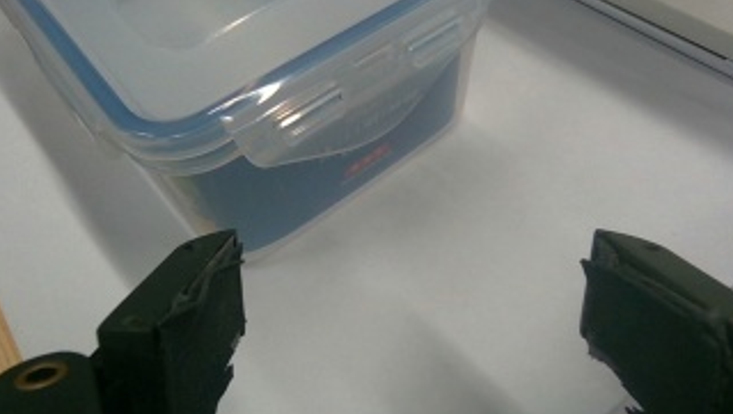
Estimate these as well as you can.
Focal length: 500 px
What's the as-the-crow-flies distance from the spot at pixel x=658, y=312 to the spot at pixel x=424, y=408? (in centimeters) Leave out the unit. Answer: 8.1
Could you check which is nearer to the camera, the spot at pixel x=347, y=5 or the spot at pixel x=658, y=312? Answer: spot at pixel x=658, y=312
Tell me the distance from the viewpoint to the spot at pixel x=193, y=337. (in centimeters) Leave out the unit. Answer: 7.4
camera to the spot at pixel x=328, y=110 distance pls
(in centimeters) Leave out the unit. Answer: 12.4
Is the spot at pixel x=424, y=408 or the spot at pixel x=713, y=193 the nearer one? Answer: spot at pixel x=424, y=408
